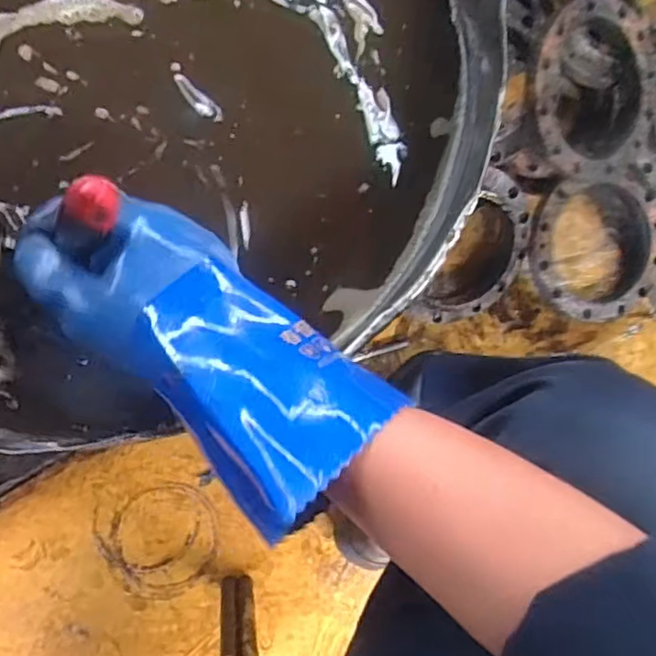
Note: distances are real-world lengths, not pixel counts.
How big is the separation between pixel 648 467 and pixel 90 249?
0.961 ft

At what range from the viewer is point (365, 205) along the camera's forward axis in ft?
1.587

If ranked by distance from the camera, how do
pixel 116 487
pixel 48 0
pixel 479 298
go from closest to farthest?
pixel 48 0
pixel 116 487
pixel 479 298

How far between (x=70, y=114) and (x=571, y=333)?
0.691 metres

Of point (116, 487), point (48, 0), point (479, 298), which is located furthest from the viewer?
point (479, 298)

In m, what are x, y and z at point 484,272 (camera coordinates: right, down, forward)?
(0.204, -0.073, 0.839)

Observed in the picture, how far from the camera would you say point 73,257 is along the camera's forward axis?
0.332m

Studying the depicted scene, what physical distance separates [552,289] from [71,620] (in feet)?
2.276

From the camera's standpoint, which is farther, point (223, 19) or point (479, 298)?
point (479, 298)

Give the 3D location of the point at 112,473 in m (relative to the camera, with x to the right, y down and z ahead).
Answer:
(-0.247, 0.166, 0.734)

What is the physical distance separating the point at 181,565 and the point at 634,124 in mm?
768

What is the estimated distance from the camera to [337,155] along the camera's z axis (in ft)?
1.579

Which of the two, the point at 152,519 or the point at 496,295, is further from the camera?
the point at 496,295

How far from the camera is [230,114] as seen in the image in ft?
1.537

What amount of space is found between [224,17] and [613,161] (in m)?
0.539

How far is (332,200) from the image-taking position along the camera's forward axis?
1.569 ft

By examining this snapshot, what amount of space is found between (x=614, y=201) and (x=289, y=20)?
56.9 centimetres

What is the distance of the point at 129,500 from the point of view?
0.735 m

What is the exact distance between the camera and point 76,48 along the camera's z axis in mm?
454

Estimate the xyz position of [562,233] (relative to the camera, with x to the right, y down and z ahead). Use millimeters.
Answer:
(326, -132, 893)

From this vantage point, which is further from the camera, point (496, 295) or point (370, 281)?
point (496, 295)

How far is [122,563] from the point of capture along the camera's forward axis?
2.391 ft

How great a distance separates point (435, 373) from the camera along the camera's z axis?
579 millimetres
